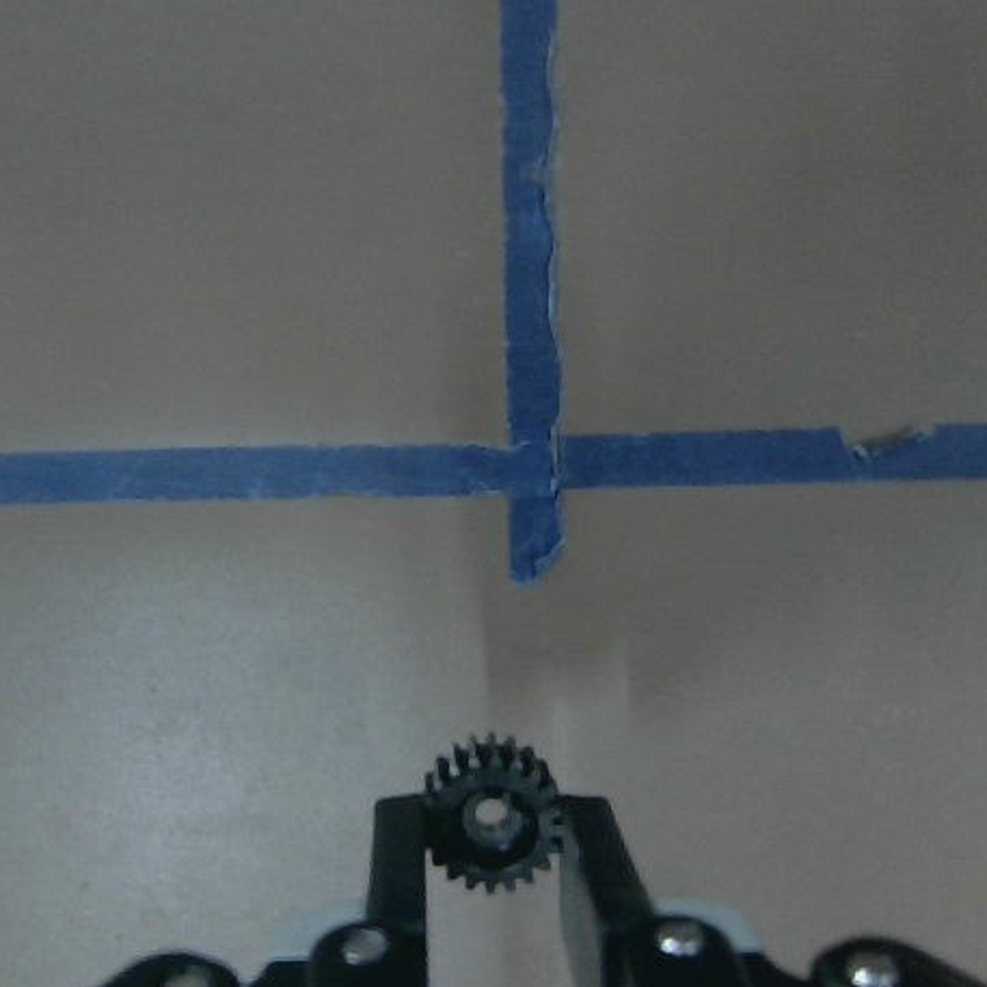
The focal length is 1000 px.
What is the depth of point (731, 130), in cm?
17.6
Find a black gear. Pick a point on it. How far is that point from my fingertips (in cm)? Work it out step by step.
Where the fingertips would meet: pixel (490, 860), depth ≈ 16.0 cm
Black gear: pixel (495, 823), depth ≈ 15.3 cm
Ahead = object depth - fingertip depth = 15.3 - 16.0 = -0.7 cm
Right of the fingertips ≈ 0.0 cm
Down from the fingertips ≈ -0.8 cm
Distance = sqrt(ahead^2 + right^2 + down^2) = sqrt((-0.7)^2 + 0.0^2 + (-0.8)^2) = 1.1 cm
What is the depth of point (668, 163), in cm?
17.7
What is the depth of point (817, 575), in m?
0.185
